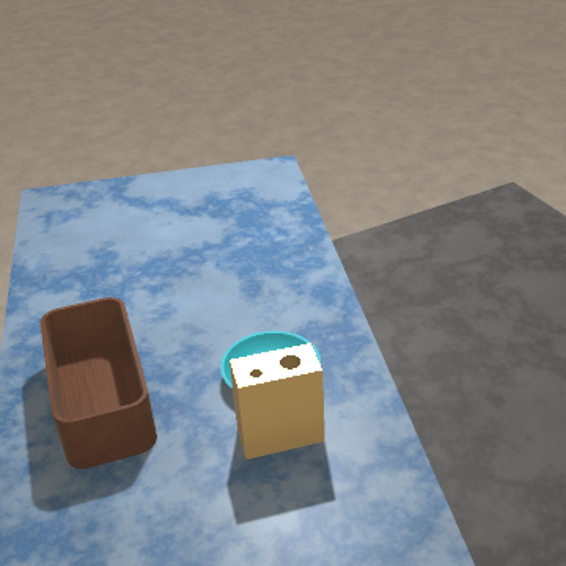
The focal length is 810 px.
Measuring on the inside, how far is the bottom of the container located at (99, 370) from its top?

about 5 centimeters

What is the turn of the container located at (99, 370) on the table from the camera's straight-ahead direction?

about 16 degrees

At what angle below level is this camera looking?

about 36 degrees

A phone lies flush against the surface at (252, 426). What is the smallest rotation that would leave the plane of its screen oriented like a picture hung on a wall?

about 0 degrees

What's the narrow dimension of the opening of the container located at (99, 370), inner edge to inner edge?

about 7 centimeters

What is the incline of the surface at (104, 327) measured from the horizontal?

about 90 degrees

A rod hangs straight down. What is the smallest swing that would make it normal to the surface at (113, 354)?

about 0 degrees

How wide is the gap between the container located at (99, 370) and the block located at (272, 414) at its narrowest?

about 7 centimeters

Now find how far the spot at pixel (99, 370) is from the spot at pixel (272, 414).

about 19 centimeters

